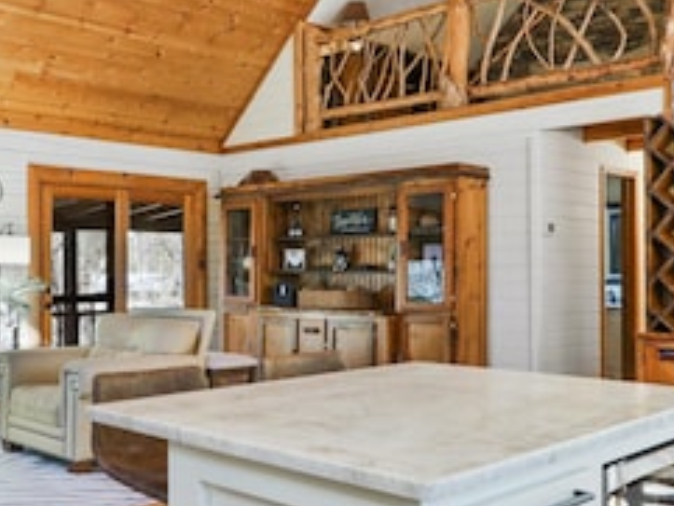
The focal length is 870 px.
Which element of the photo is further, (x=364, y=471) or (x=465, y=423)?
(x=465, y=423)

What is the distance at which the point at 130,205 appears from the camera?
7.94 meters

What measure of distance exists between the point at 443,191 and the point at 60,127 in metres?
3.27

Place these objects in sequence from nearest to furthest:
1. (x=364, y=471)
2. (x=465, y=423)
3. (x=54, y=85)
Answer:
(x=364, y=471)
(x=465, y=423)
(x=54, y=85)

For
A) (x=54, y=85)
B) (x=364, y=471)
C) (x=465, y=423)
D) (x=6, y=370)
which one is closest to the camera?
(x=364, y=471)

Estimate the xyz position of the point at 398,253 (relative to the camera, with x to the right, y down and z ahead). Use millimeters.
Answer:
(444, 5, 6823)

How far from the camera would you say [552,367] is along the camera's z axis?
257 inches

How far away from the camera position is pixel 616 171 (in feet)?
24.6

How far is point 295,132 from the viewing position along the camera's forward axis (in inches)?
313

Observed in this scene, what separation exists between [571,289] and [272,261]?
2.53 metres

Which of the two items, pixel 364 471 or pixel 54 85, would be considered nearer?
pixel 364 471

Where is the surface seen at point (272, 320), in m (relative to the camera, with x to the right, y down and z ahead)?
(-0.57, 0.58, 7.43)

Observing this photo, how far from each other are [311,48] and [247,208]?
152 centimetres

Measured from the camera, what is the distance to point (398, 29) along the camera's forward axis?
7.87 m

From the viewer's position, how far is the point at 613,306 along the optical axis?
799 cm

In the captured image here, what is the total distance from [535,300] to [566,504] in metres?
4.92

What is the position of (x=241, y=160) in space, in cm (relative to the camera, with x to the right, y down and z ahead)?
(-95, -89, 849)

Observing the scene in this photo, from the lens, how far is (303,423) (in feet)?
5.60

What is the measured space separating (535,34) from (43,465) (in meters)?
6.67

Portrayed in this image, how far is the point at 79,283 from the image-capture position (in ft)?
24.9

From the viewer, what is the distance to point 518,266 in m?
6.58

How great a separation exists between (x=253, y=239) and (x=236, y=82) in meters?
1.46

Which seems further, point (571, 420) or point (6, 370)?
point (6, 370)
